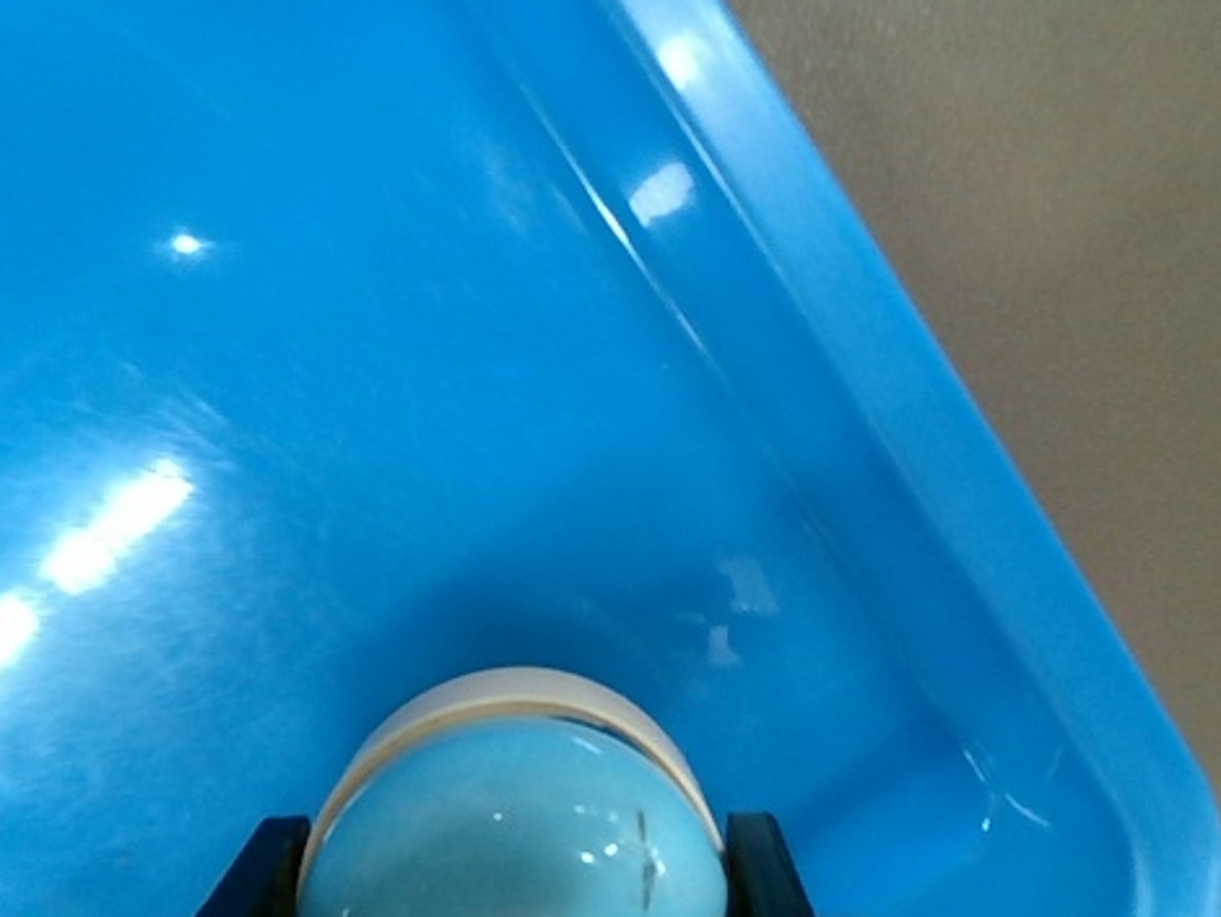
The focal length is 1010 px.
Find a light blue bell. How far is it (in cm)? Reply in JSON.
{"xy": [523, 840], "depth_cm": 12.4}
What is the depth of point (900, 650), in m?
0.172
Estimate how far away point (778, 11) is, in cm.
15.7
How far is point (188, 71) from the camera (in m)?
0.154
